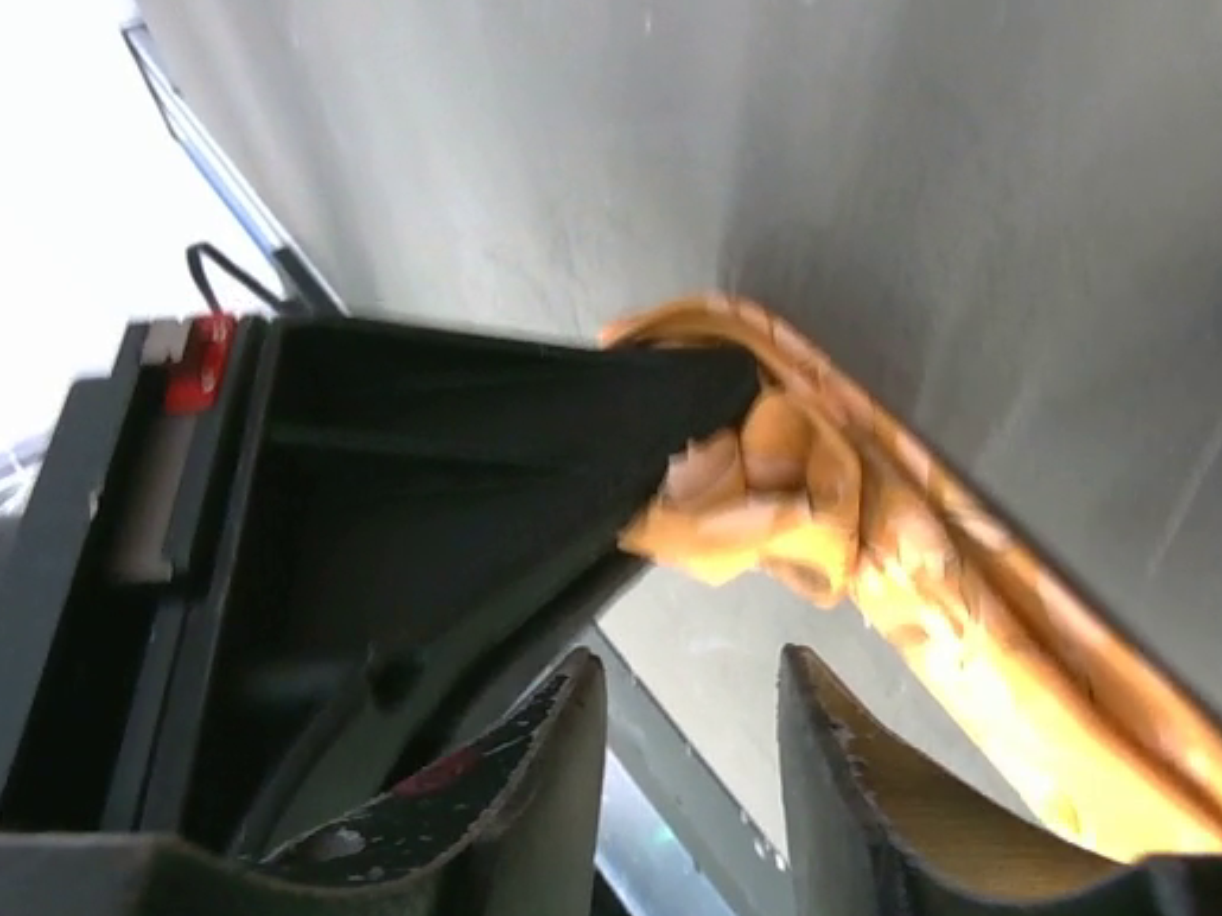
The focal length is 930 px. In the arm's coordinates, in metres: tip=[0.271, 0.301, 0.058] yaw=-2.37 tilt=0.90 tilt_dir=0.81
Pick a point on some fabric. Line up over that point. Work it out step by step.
Fabric: at (819, 492)
Where the gripper would land: (841, 562)
Offset right in the image ≈ -0.008 m
Offset up in the image ≈ 0.010 m
Image right, in the arm's axes = (cos(yaw), sin(yaw)) = (cos(-2.37), sin(-2.37)) = (-0.717, -0.697)
Image up, in the arm's axes = (-sin(yaw), cos(yaw)) = (0.697, -0.717)
Move = offset right × image right + offset up × image up = -0.008 × (-0.717, -0.697) + 0.010 × (0.697, -0.717) = (0.013, -0.002) m
Goal = tip + move = (0.271, 0.301) + (0.013, -0.002) = (0.284, 0.299) m
Length of the move = √(0.013² + (-0.002)²) = 0.013 m
Lined up before the move (within 0.02 m)? 0.013 < 0.02, so yes
